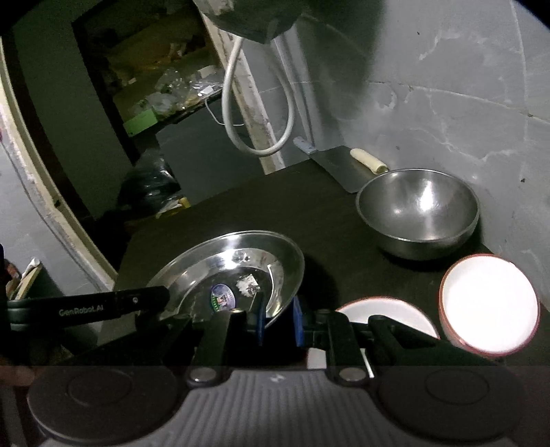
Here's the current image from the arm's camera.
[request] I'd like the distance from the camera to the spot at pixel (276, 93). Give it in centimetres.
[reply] about 60cm
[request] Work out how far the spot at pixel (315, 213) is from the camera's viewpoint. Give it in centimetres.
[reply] about 33cm
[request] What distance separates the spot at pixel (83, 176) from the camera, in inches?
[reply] about 49in
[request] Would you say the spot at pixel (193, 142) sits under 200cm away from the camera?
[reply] yes
